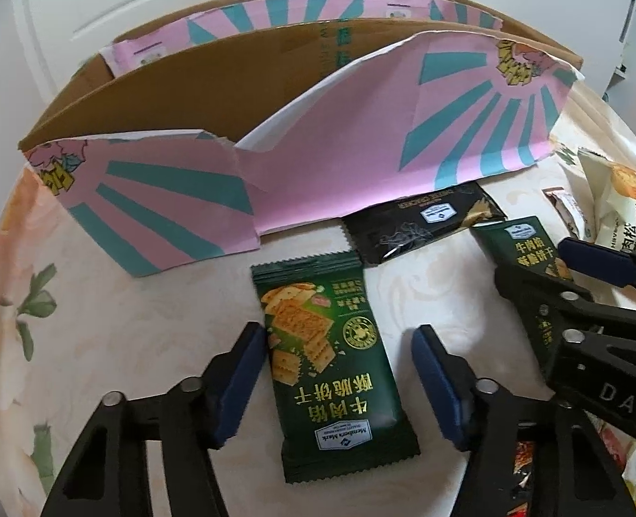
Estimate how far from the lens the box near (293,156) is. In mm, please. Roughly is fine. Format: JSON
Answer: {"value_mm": 109}
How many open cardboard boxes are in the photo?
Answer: One
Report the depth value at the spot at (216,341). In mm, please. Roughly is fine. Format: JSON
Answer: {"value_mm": 125}
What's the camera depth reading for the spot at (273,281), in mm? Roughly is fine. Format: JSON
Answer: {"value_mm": 131}
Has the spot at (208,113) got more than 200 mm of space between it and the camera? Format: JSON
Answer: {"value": false}
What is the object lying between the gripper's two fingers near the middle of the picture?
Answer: A green snack packet
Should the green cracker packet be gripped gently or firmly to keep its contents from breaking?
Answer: Gently
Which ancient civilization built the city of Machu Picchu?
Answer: Machu Picchu was built by the Inca civilization.
